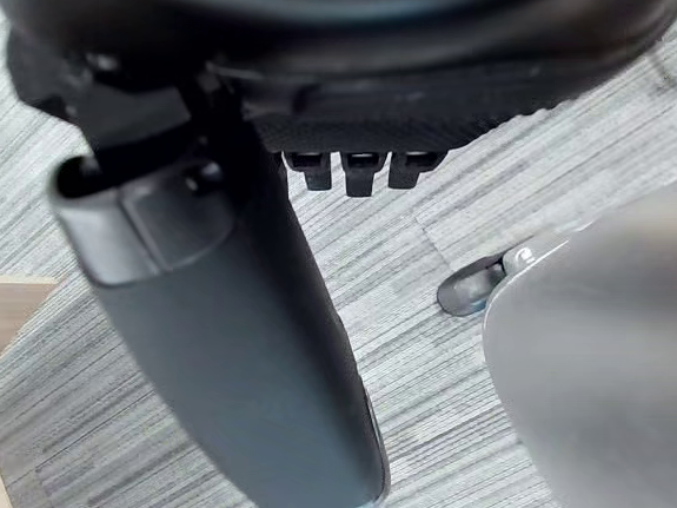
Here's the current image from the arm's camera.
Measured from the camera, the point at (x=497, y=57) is 4.7 cm away.
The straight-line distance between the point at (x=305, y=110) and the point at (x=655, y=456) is 16.0 cm.
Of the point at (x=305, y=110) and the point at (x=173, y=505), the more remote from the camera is the point at (x=173, y=505).
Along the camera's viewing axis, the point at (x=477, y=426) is 53.4 cm out.
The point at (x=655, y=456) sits 12.1 cm from the camera.
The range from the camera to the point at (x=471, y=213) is 54.6 cm.
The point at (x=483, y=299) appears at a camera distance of 52.1 cm.
